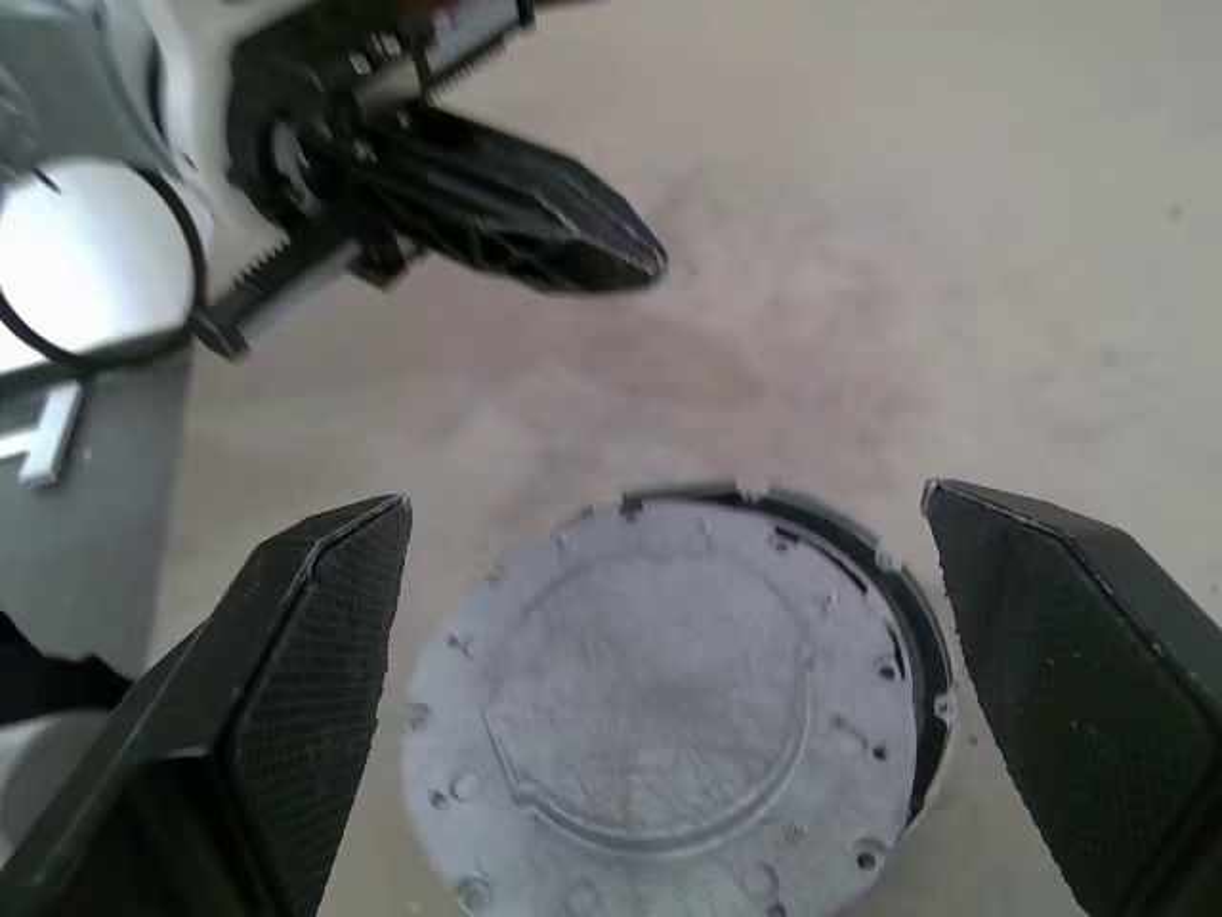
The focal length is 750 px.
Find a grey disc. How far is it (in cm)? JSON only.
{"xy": [663, 721], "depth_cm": 13.1}
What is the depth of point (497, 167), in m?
0.154
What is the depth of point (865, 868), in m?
0.114
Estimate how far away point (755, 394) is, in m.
0.233
